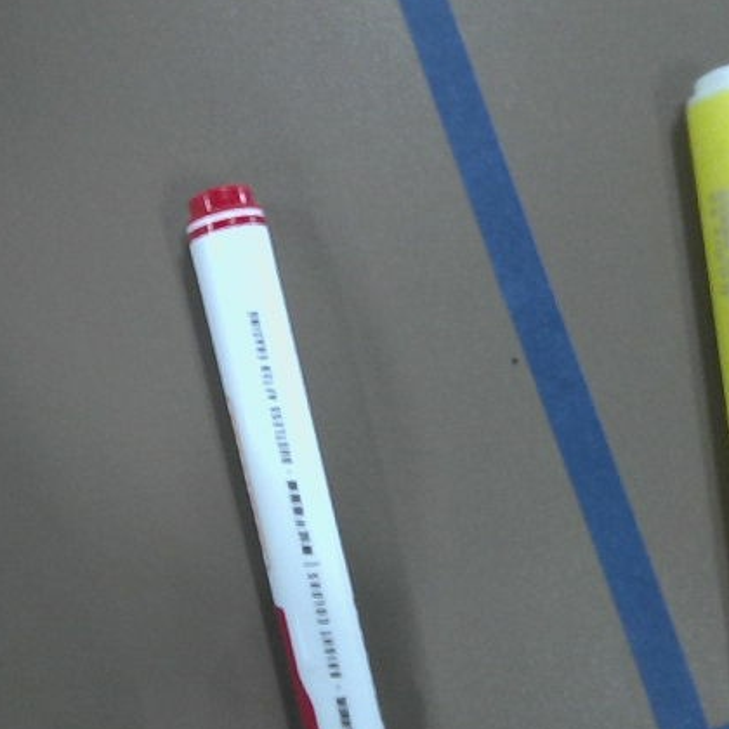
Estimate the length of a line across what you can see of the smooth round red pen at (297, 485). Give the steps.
True span ≈ 1.5 cm
Edge pixels: (249, 496), (325, 479)
Span in the image = √((325 - 249)² + (496 - 479)²) = 78 px
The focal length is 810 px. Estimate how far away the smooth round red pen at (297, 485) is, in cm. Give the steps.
Distance from the camera = focal length × true span / span in the image = 810 × 1.5 / 78 = 15.6 cm
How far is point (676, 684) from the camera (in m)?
0.166
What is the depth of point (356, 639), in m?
0.153
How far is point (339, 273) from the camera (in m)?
0.169
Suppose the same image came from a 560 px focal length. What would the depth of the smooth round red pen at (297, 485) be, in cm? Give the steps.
Distance from the camera = focal length × true span / span in the image = 560 × 1.5 / 78 = 10.8 cm
